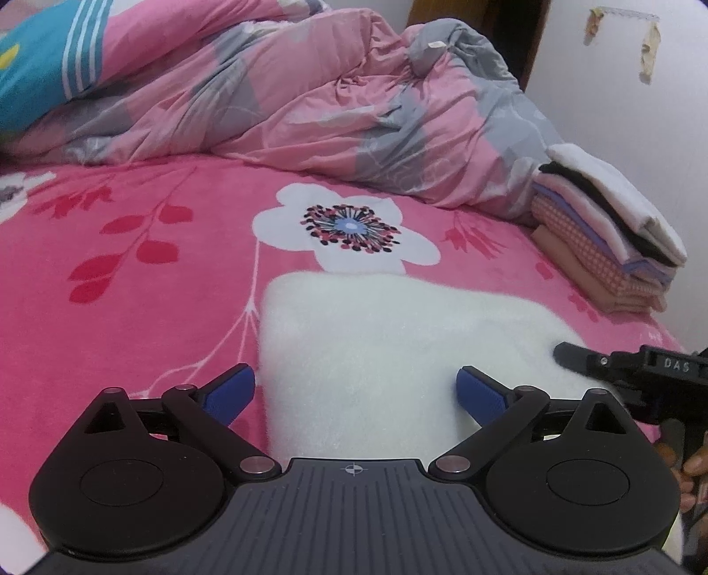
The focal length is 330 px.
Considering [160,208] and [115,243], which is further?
[160,208]

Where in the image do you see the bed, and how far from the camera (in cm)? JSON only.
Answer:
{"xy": [133, 310], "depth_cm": 20.0}

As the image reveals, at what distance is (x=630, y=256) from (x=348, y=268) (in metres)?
0.39

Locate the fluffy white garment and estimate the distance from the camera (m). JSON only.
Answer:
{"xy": [390, 354], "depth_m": 0.142}

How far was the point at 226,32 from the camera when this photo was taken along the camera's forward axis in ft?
1.41

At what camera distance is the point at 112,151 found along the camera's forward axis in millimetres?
381

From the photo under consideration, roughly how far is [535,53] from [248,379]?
2.34 metres

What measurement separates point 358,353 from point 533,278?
38.2 centimetres

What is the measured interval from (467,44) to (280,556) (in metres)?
0.86

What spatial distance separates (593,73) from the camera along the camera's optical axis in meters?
1.10

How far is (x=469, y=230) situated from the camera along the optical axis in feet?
1.65

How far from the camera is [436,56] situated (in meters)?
0.54

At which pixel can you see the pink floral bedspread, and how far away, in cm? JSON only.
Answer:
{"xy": [133, 288], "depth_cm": 21.8}

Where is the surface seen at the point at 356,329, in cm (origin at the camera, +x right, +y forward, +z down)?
(0.0, 15.6, 1.8)

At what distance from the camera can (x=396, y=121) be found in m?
0.49

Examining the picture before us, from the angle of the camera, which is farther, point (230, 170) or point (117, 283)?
point (230, 170)

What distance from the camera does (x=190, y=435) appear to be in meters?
0.07

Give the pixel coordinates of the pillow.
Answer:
[40, 58]

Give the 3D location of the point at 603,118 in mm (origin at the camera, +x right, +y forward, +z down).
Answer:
(1196, 1105, -838)

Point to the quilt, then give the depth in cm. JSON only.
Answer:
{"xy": [288, 97], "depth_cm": 49.2}

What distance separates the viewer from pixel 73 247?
0.757 ft

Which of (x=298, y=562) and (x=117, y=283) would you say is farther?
(x=117, y=283)
